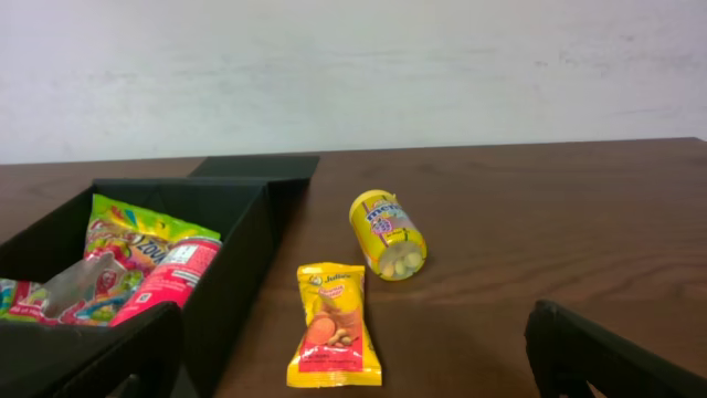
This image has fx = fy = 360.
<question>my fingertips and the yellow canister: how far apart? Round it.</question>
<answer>Estimated at 22 cm.</answer>
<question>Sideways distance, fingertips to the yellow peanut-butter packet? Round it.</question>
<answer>It comes to 1 cm left.</answer>
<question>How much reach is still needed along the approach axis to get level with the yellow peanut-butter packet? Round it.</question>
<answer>11 cm in the pointing direction.</answer>
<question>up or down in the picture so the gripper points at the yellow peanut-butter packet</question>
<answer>It's down.</answer>
